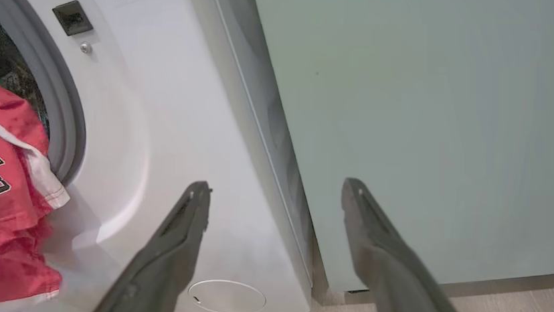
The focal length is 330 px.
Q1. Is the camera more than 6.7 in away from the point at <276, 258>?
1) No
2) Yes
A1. 2)

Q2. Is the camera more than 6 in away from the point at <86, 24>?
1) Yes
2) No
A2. 1)

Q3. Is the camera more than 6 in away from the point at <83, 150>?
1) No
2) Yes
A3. 2)

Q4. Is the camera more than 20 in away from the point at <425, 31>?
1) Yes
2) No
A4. 2)

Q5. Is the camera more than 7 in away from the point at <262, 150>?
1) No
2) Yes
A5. 2)

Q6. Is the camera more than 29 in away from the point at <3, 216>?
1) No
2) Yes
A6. 1)

